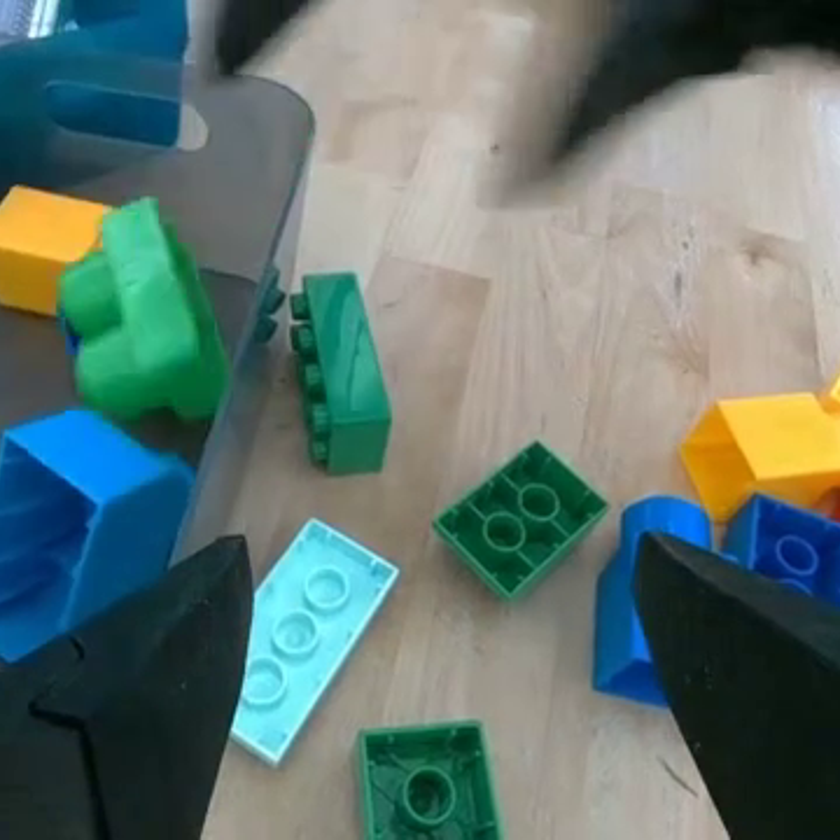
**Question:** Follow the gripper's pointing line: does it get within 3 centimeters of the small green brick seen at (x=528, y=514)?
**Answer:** no

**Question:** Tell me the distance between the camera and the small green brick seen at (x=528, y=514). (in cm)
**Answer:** Close to 23.4 centimeters.

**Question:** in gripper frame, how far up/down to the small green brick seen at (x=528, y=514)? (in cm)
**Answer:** It's 5.0 centimeters down in the gripper's frame.

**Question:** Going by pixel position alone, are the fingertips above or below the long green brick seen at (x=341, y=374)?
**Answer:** The fingertips appear below the long green brick seen at (x=341, y=374) in the picture.

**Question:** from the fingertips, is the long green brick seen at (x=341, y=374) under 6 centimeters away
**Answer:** no

